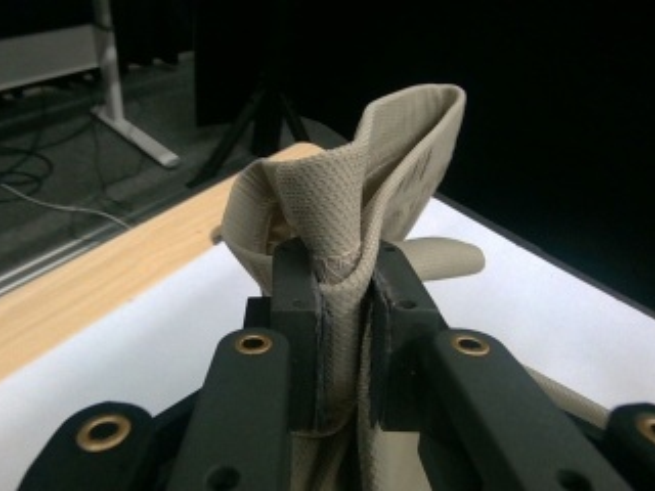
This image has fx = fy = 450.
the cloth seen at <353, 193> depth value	93 millimetres
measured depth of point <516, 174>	1094 millimetres
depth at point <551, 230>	1088 millimetres
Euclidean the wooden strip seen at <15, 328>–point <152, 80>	1997 millimetres
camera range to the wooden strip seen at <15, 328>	388 millimetres
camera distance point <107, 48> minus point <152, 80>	-557 millimetres
